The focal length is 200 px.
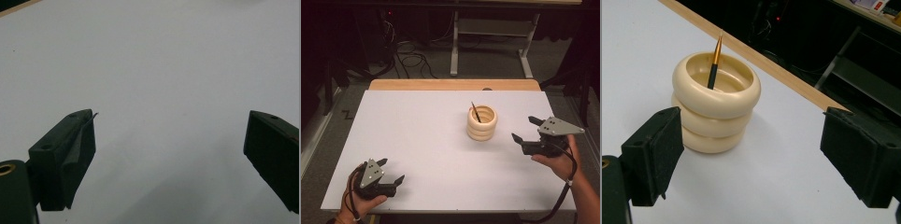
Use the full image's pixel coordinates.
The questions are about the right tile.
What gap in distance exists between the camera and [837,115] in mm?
95

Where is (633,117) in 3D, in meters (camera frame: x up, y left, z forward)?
(-0.008, 0.163, 0.267)

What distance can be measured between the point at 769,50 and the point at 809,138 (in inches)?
73.92

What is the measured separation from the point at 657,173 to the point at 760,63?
0.477 meters

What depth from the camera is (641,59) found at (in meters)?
0.359

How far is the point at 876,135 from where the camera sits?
0.251 feet

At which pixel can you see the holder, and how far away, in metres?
(716,100), 0.203 metres

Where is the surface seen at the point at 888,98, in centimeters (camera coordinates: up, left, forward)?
(9.9, -99.0, 155.5)

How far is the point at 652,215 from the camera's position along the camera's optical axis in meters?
0.194

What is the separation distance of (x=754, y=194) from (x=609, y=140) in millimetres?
189

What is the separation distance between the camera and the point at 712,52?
0.851ft

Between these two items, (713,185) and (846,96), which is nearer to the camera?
(713,185)

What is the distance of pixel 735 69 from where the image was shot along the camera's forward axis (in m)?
0.273

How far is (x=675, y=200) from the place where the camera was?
8.27 inches

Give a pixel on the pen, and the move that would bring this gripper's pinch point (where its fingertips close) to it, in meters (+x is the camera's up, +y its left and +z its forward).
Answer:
[714,65], offset (0.063, 0.045, 0.133)

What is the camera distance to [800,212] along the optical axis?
247 millimetres

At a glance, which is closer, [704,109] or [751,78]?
[704,109]

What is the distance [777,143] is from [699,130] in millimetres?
133
